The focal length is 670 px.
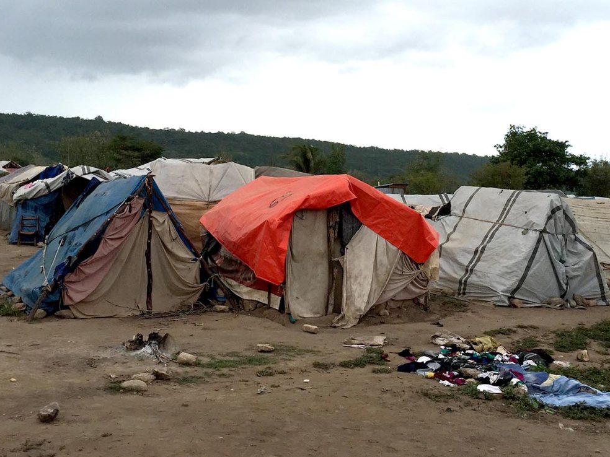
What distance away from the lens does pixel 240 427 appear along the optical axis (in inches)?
218

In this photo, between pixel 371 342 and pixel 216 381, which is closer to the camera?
pixel 216 381

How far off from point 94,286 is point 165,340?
2.77 m

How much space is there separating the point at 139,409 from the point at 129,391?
0.62m

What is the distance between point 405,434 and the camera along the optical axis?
5538 mm

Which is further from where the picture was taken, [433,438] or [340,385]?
[340,385]

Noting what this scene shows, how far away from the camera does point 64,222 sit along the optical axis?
41.7ft

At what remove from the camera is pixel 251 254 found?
405 inches

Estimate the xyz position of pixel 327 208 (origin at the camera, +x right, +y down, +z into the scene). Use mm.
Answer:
(361, -309, 10689)

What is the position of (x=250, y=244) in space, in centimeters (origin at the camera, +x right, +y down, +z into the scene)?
(-83, 25, 1029)

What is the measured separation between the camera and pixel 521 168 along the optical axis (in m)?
31.6

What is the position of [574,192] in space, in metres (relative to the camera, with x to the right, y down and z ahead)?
(13.38, -1.77, 33.15)

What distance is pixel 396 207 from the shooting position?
35.1 feet

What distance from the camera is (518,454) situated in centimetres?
511

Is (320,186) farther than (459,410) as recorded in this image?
Yes

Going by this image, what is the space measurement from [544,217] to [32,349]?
9.83 m

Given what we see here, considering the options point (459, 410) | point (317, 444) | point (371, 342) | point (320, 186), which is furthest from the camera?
point (320, 186)

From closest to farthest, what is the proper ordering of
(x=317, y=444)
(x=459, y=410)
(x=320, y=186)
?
1. (x=317, y=444)
2. (x=459, y=410)
3. (x=320, y=186)

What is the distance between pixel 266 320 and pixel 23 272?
464 centimetres

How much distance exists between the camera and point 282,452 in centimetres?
503

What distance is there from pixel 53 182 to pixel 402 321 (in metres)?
12.9

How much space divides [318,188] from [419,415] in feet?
17.2

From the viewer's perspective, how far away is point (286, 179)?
13257 mm
